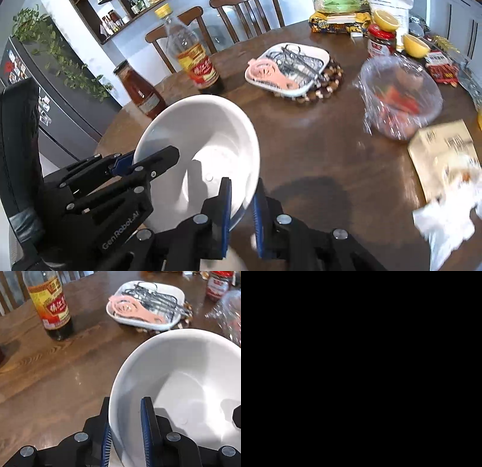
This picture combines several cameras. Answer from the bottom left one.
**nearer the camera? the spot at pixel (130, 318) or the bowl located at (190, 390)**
the bowl located at (190, 390)

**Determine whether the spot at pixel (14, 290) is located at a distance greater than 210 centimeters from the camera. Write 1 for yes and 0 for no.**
0

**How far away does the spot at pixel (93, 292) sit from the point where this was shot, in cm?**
48.1 centimeters

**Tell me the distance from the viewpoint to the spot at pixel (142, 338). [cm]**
35.2 centimeters

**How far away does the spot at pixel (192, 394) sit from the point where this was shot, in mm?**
144 millimeters

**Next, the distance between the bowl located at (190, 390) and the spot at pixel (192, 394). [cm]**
0.4 centimeters

